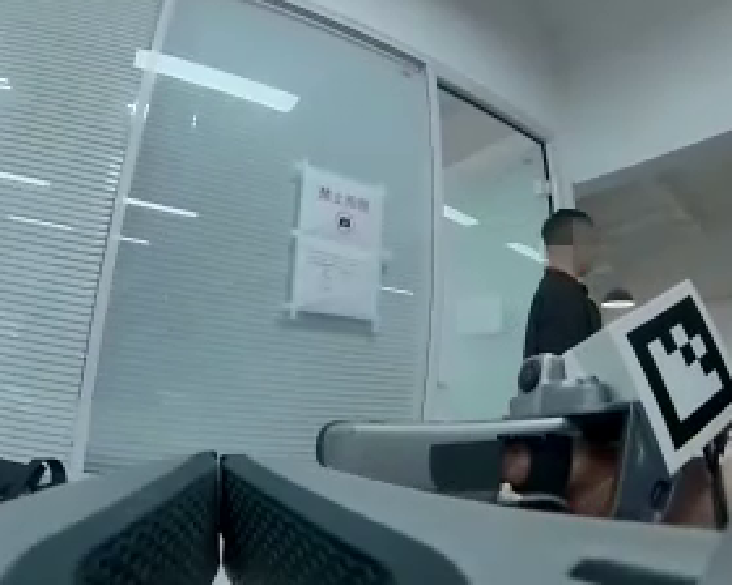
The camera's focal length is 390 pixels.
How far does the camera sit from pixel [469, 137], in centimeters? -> Maybe 177.0 cm.
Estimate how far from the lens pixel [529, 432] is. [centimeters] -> About 17.2 cm from the camera.
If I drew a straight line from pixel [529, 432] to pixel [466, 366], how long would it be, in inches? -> About 58.1 in apart.
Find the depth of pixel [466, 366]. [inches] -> That's 62.8 in.
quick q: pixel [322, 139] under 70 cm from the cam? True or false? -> false
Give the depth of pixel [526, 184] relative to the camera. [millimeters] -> About 2032 mm.
